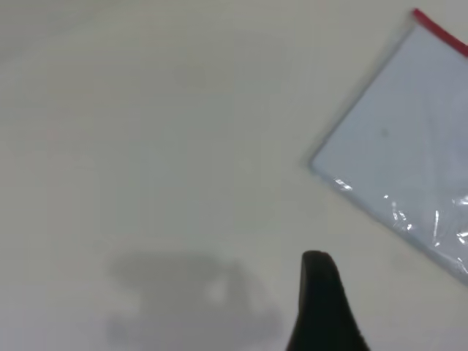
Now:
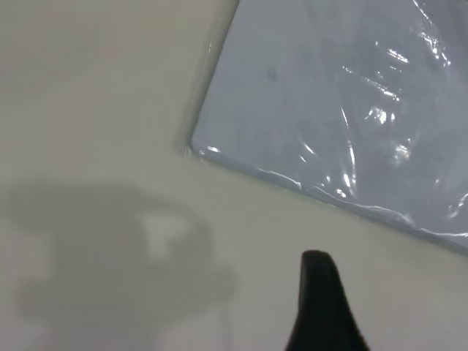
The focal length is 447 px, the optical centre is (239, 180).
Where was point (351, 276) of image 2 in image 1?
[416, 308]
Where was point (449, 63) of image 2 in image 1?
out of view
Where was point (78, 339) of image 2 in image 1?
[200, 282]
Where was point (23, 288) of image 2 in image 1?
[176, 235]
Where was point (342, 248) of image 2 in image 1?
[413, 283]
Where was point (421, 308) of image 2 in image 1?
out of view
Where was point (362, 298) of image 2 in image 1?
[422, 330]
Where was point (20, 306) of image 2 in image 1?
[171, 247]
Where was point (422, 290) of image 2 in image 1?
out of view
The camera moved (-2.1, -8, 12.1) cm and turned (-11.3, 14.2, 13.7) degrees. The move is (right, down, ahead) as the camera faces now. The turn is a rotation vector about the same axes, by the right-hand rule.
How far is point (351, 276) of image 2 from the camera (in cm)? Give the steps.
In image 1: (416, 308)
Lens distortion: small
Corrected for the turn = (416, 308) rotated by (11.3, -14.2, -13.7) degrees = (307, 183)
Parallax in y = 183 - 276 = -93 px
Pixels from centre = 183 - 180 = 3 px
Depth = (focal length · move down - pixels from centre · move ahead) / parallax = (447 · (-8) - 3 · 12.1) / (-93) = (-3576 - 36.3) / (-93) = -3612.3 / (-93) = 38.8 cm
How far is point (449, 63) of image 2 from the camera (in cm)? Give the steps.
In image 1: out of view, so can't triangulate
Depth by eye ≈ 43.0 cm
